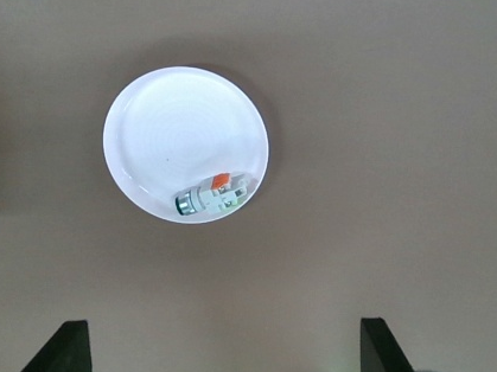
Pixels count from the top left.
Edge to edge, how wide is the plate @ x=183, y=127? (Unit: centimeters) 18.2 centimeters.
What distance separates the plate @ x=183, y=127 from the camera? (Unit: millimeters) 512 millimeters.
